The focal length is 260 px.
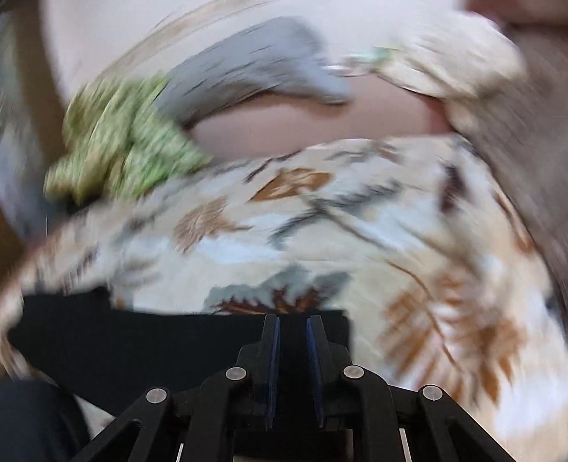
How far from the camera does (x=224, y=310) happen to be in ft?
0.811

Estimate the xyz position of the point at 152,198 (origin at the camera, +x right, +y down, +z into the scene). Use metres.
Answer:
(-0.322, -0.086, 0.582)

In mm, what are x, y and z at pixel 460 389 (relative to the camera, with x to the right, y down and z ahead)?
(116, 100, 117)

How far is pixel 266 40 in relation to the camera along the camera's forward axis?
0.547 metres

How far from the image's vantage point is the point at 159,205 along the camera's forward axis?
1.741 feet

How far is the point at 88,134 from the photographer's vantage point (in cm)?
61.9

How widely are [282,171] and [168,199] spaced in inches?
10.39

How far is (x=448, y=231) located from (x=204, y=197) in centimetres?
43.2

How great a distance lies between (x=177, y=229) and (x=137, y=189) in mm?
323

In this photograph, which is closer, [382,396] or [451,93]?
[382,396]

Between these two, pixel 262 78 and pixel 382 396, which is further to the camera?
pixel 262 78

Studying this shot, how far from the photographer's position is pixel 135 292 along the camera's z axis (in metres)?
0.302

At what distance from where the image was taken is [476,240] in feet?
0.587

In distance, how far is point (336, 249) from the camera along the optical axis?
0.929 feet

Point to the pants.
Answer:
[155, 345]

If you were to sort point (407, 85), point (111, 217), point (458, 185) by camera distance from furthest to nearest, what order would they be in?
1. point (111, 217)
2. point (407, 85)
3. point (458, 185)

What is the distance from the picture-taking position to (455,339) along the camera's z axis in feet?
0.484

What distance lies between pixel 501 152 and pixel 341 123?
0.381 meters
